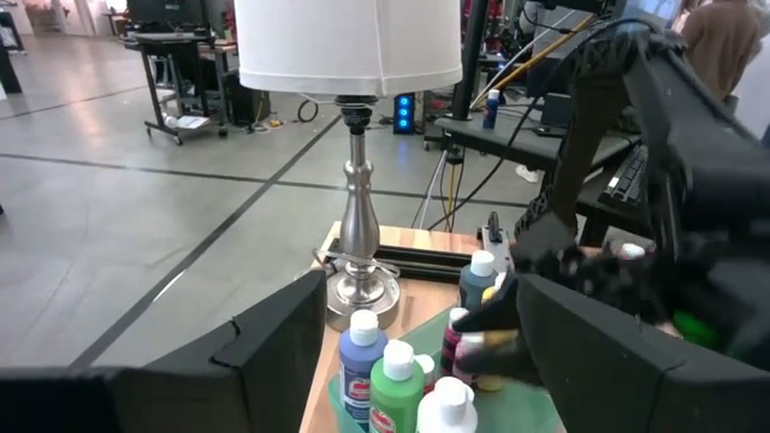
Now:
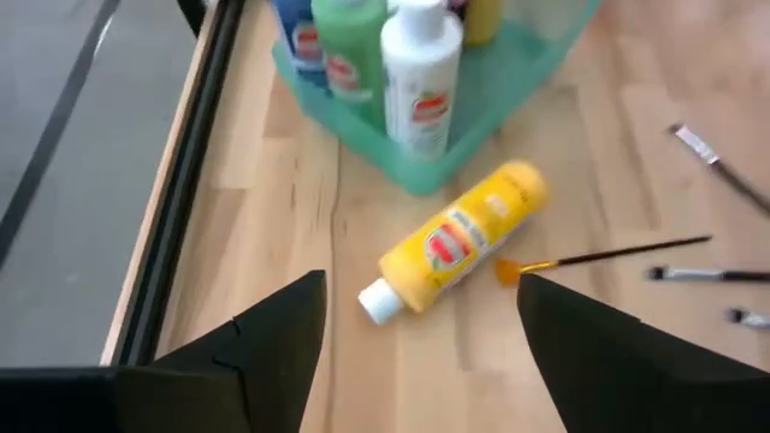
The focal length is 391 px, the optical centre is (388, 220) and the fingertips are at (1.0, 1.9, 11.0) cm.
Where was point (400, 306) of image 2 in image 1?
out of view
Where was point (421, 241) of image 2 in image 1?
out of view
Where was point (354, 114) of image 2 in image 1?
out of view
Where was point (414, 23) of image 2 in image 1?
[446, 414]
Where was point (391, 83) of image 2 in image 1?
out of view
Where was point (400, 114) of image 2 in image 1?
out of view
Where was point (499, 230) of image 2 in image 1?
out of view
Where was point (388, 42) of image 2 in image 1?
[423, 418]
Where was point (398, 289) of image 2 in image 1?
out of view
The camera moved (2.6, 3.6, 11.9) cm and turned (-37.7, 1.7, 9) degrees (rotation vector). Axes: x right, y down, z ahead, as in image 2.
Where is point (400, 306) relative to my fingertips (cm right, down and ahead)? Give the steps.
Same point in image 1: out of view, so can't triangulate
Depth ≈ 28.7 cm
Right of the camera = (x - centre x) · depth / focal length = (400 - 388) · 28.7 / 391 = 0.9 cm
Down from the camera = (y - centre y) · depth / focal length = (306 - 220) · 28.7 / 391 = 6.3 cm
Offset = (right, down, depth) - fingertips = (0.9, 6.3, 28.7) - (1.0, 1.9, 11.0) = (-0.1, 4.4, 17.7) cm
Between the fingers? no
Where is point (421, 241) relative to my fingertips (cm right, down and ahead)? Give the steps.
Same point in image 1: out of view, so can't triangulate
Depth ≈ 27.5 cm
Right of the camera = (x - centre x) · depth / focal length = (421 - 388) · 27.5 / 391 = 2.3 cm
Down from the camera = (y - centre y) · depth / focal length = (241 - 220) · 27.5 / 391 = 1.5 cm
Offset = (right, down, depth) - fingertips = (2.3, 1.5, 27.5) - (1.0, 1.9, 11.0) = (1.3, -0.4, 16.5) cm
Between the fingers? no
